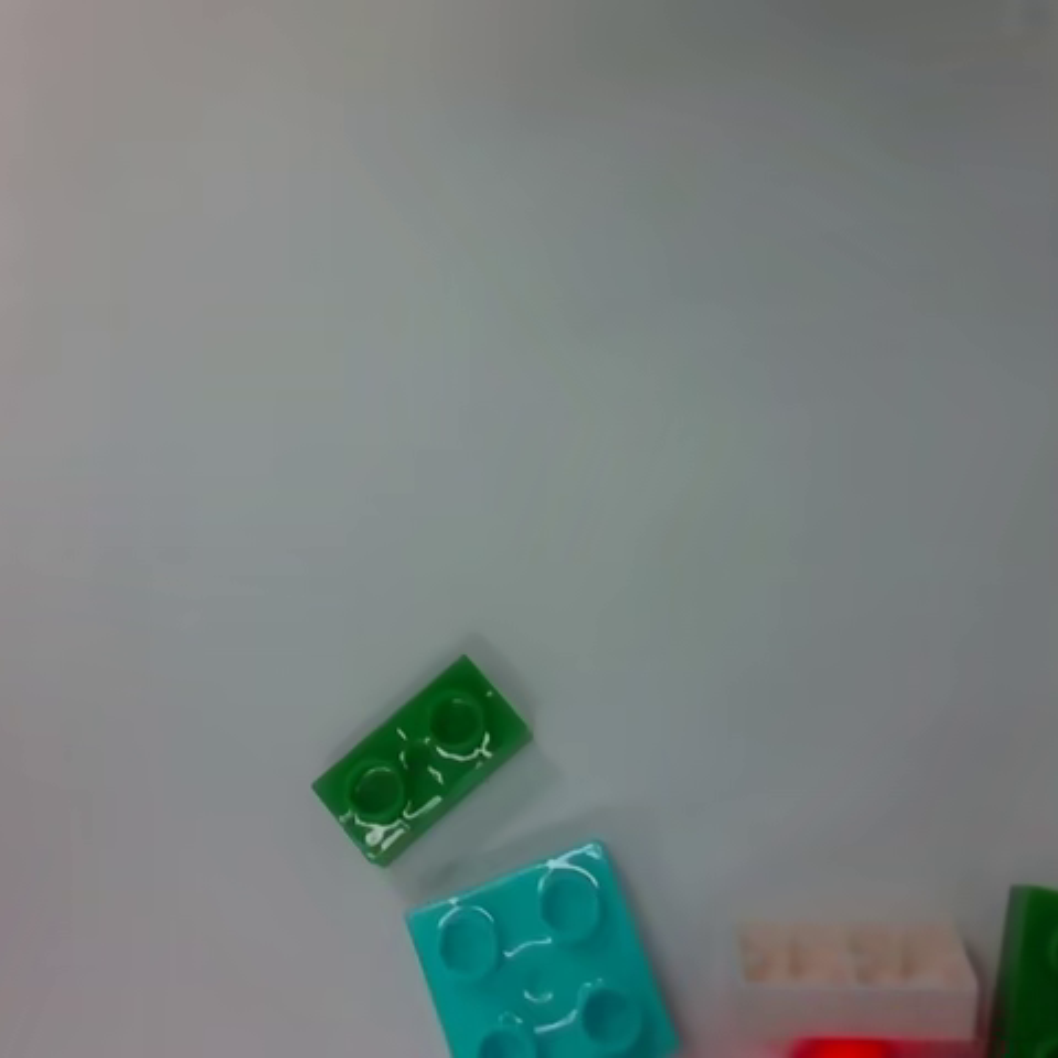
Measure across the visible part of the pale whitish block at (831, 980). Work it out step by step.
Actual span ≈ 3.2 cm
Endpoints: (741, 980), (975, 980)
Span in the image = 975 − 741 = 234 px
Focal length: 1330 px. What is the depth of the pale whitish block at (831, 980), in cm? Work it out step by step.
Depth = focal length × actual span / span in the image = 1330 × 3.2 / 234 = 18.2 cm
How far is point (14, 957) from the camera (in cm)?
20.9
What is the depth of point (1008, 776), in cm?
20.1
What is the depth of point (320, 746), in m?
0.213
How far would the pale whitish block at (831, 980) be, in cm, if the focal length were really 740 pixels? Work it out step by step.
Depth = focal length × actual span / span in the image = 740 × 3.2 / 234 = 10.1 cm
